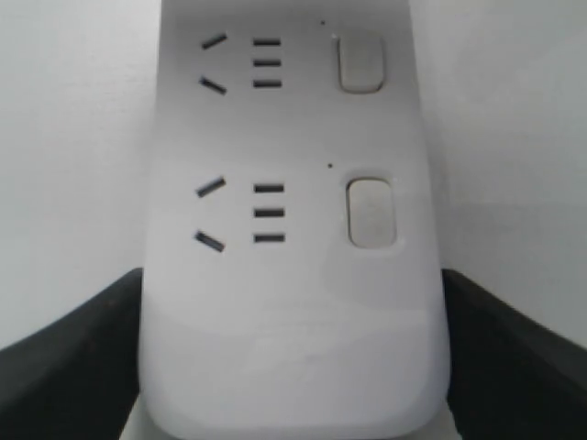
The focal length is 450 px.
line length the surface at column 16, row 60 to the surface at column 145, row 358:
11.6 cm.
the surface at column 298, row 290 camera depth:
9.9 cm.
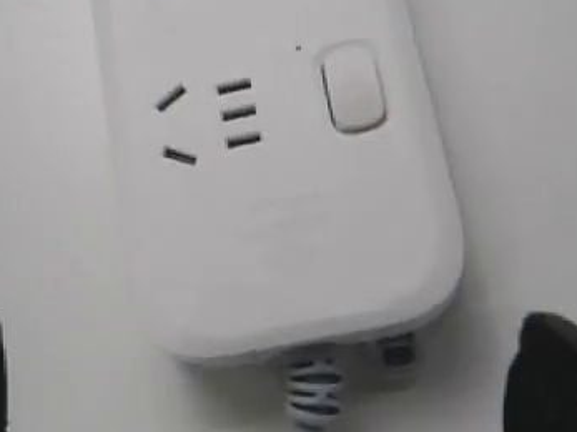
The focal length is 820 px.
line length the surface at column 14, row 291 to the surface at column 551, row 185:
14.0 cm.
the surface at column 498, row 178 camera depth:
20.5 cm.
